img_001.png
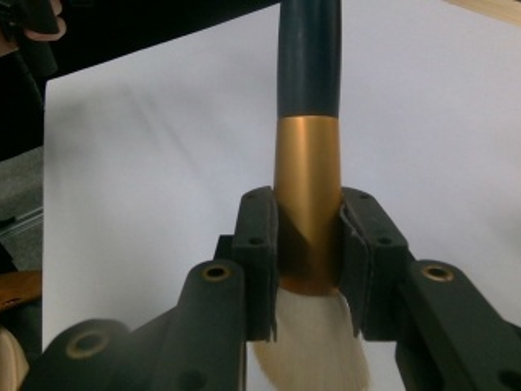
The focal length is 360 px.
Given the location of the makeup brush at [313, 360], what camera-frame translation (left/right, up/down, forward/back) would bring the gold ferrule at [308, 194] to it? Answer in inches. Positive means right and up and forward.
0.0, -1.5, 0.0
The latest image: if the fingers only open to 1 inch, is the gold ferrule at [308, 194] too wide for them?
no
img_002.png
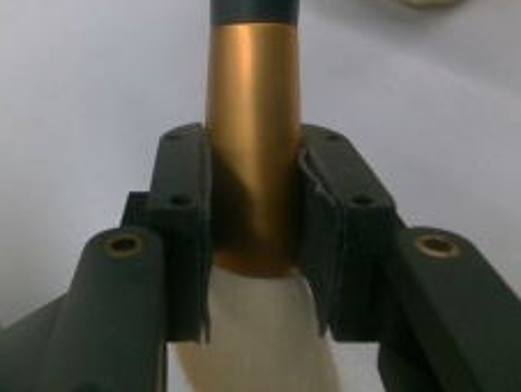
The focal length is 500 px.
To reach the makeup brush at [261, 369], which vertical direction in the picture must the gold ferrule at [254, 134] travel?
down
